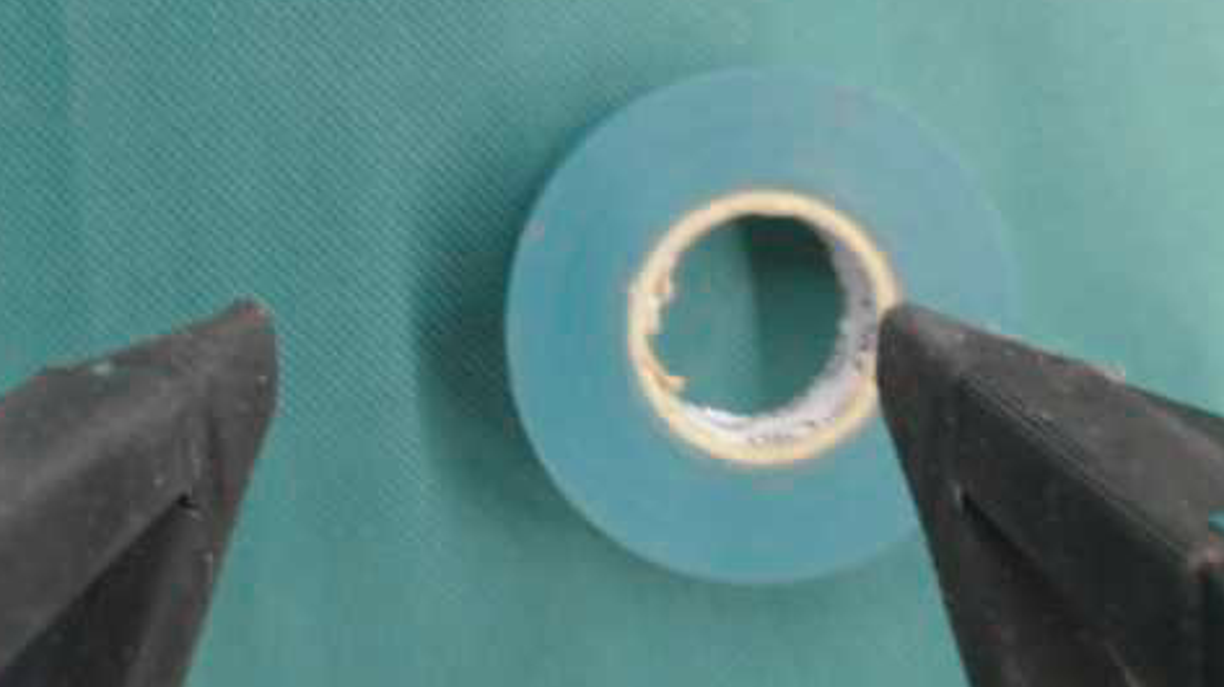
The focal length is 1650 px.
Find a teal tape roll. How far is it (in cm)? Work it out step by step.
Location: (789, 493)
Opposite edges: (638, 550), (855, 88)
Span in pixels = √((855 - 638)² + (550 - 88)²) = 510 px
Actual span ≈ 7.0 cm
Depth = focal length × actual span / span in pixels = 1650 × 7.0 / 510 = 22.6 cm
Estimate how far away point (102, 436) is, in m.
0.119
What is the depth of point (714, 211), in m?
0.225
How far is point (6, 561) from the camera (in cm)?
10.1
